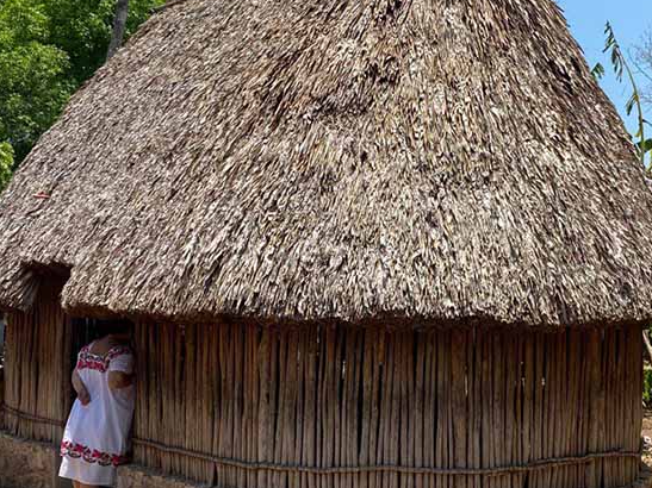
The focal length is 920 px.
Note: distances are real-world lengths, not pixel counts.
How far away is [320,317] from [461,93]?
6.04 ft

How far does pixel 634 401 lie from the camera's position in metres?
6.47

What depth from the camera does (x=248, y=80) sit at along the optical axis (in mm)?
6961

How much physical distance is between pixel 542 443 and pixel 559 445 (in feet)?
0.50

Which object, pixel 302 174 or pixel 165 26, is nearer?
pixel 302 174

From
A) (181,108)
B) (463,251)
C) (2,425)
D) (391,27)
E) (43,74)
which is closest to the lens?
(463,251)

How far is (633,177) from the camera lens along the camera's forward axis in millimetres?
6455

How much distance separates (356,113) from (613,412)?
8.88 ft

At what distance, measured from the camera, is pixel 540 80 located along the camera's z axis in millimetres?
6449

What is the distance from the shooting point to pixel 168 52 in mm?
8771

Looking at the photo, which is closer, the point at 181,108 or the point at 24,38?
the point at 181,108

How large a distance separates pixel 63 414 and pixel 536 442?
409cm

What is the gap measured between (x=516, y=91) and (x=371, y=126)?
1097 millimetres

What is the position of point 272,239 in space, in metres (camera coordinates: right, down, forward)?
(-0.32, -0.03, 5.61)

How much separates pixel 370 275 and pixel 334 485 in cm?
140

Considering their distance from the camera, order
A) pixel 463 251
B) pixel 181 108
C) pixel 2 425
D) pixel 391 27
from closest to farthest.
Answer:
1. pixel 463 251
2. pixel 391 27
3. pixel 181 108
4. pixel 2 425

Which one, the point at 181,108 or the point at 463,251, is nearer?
the point at 463,251

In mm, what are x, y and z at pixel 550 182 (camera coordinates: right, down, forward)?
(1429, -391, 5804)

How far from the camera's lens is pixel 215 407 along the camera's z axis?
621 cm

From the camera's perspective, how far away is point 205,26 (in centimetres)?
855

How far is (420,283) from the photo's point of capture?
17.0 feet

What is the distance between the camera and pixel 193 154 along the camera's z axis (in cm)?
678

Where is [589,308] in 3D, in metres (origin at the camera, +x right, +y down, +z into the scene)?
(1.55, 0.38, 5.35)
